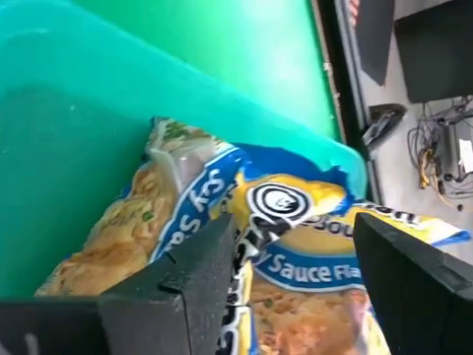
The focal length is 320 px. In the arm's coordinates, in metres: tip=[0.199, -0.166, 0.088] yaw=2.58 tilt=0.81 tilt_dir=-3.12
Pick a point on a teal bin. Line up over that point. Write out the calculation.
Teal bin: at (67, 83)
Where the gripper would land: (300, 232)
Gap right in the picture ≈ -0.057 m
Gap up in the picture ≈ 0.063 m
Picture right, in the arm's axes = (cos(yaw), sin(yaw)) = (cos(2.58), sin(2.58)) = (-0.846, 0.533)
Picture up, in the arm's axes = (-sin(yaw), cos(yaw)) = (-0.533, -0.846)
Move = gap right × picture right + gap up × picture up = -0.057 × (-0.846, 0.533) + 0.063 × (-0.533, -0.846) = (0.015, -0.084) m
Target = tip + move = (0.199, -0.166) + (0.015, -0.084) = (0.214, -0.250) m
Distance to move = √(0.015² + (-0.084)²) = 0.085 m
Lined up before the move (within 0.02 m)? 0.085 ≥ 0.02, so no
